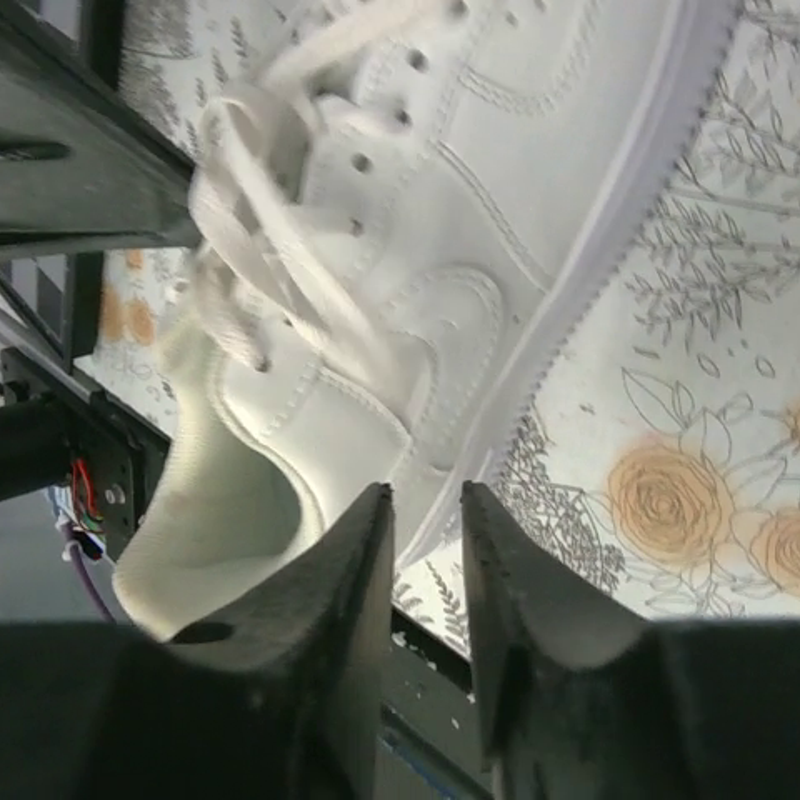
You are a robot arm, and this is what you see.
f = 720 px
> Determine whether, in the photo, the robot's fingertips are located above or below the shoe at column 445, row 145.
below
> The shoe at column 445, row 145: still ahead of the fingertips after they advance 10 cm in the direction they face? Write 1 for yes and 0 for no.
0
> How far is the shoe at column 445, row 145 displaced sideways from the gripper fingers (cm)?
right by 0.4 cm
